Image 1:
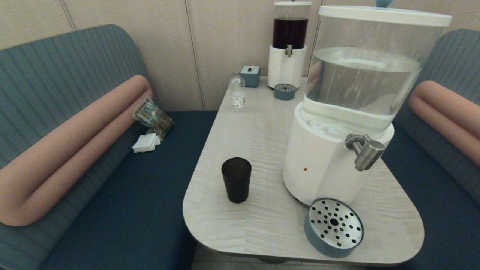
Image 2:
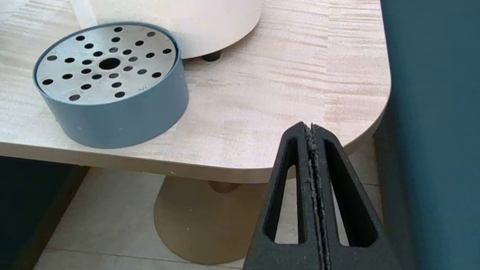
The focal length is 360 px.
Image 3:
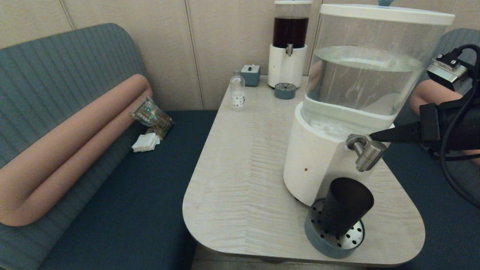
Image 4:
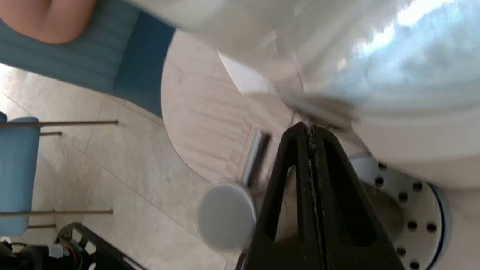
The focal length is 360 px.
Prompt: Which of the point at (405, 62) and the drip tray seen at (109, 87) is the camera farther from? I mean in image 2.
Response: That's the point at (405, 62).

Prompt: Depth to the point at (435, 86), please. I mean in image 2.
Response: Maybe 779 millimetres.

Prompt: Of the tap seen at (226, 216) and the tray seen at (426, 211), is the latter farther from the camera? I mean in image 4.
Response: yes

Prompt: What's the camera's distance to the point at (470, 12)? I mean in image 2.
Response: Depth: 986 millimetres.

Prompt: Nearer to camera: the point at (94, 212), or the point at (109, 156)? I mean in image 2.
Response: Closer: the point at (109, 156)

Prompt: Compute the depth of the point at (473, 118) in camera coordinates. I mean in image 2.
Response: I'd say 701 millimetres.

